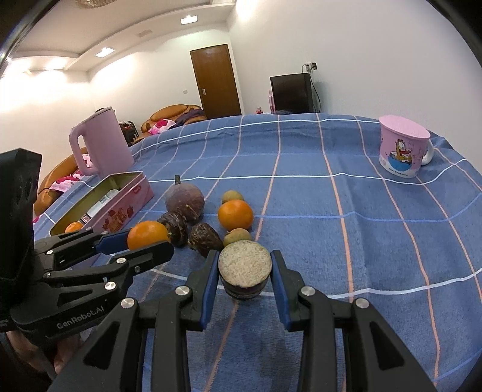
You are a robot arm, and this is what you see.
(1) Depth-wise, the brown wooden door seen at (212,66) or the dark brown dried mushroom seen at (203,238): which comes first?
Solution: the dark brown dried mushroom
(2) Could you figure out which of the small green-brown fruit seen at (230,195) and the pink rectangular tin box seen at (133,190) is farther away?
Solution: the pink rectangular tin box
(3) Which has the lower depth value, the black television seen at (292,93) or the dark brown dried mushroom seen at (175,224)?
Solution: the dark brown dried mushroom
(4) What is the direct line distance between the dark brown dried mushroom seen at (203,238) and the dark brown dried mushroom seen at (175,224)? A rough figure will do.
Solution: around 4 cm
